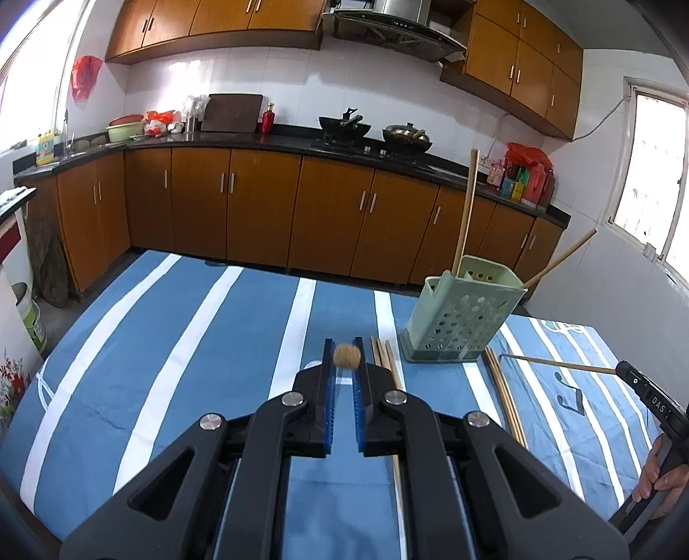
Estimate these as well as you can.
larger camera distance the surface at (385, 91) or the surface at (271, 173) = surface at (385, 91)
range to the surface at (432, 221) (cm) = 146
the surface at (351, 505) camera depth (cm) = 17
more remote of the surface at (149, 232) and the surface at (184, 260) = surface at (149, 232)
